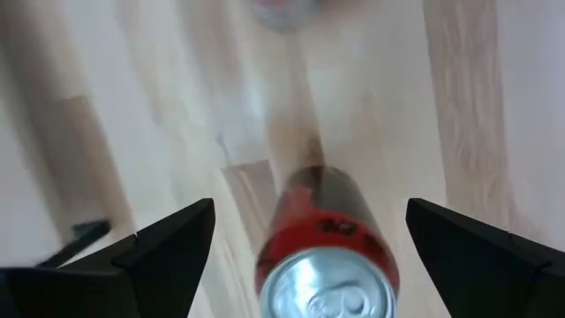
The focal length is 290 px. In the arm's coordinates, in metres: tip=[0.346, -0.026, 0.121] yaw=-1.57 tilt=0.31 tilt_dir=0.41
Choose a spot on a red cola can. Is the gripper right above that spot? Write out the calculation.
Red cola can: pixel (327, 269)
Where the gripper would land: (317, 180)
Gap right in the picture ≈ 0.006 m
Gap up in the picture ≈ -0.018 m
Picture right, in the arm's axes = (cos(yaw), sin(yaw)) = (cos(-1.57), sin(-1.57)) = (0.001, -1.000)
Picture up, in the arm's axes = (-sin(yaw), cos(yaw)) = (1.000, 0.001)
Move = gap right × picture right + gap up × picture up = 0.006 × (0.001, -1.000) + (-0.018) × (1.000, 0.001) = (-0.018, -0.006) m
New position = tip + move = (0.346, -0.026) + (-0.018, -0.006) = (0.328, -0.032) m
Length of the move = √((-0.018)² + (-0.006)²) = 0.019 m
Lined up (within 0.02 m)? 0.019 < 0.02, so yes
